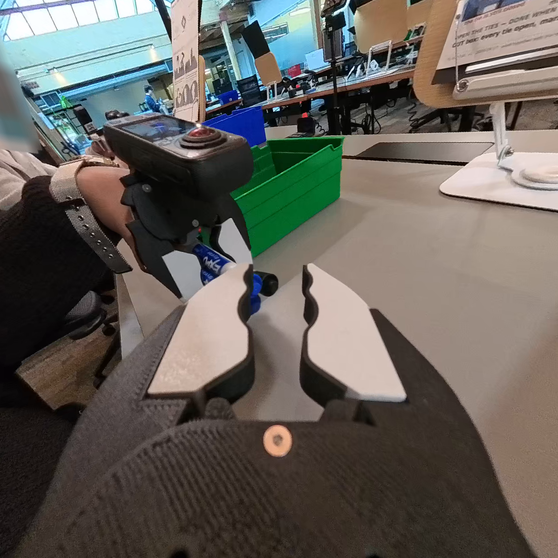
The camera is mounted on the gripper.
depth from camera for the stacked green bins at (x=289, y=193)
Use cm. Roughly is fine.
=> Close to 36 centimetres.
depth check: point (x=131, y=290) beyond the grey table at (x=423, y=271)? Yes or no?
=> yes
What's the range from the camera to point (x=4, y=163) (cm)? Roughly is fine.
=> Depth: 75 centimetres.
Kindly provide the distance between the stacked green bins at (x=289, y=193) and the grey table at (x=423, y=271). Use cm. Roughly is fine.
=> roughly 21 centimetres
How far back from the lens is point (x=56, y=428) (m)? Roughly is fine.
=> Around 0.21 metres.
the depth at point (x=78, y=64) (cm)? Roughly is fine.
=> Around 459 centimetres.
